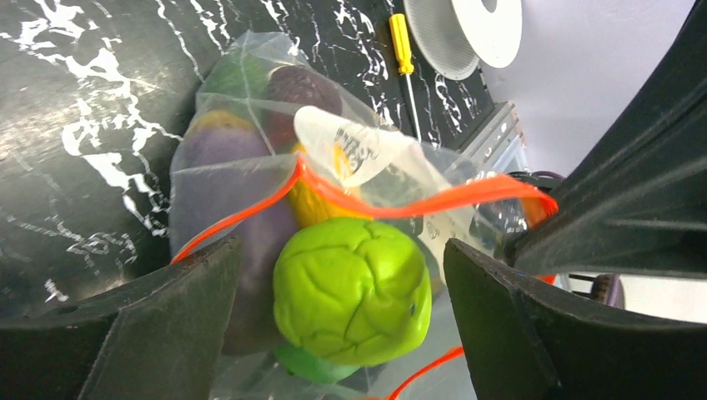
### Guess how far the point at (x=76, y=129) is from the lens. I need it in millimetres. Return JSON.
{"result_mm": 231}

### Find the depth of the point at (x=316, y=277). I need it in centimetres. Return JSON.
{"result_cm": 15.0}

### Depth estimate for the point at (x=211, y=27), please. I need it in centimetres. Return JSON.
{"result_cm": 29.1}

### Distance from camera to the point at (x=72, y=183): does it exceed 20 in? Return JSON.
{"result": false}

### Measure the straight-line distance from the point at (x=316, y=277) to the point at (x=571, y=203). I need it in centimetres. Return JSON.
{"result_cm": 9.9}

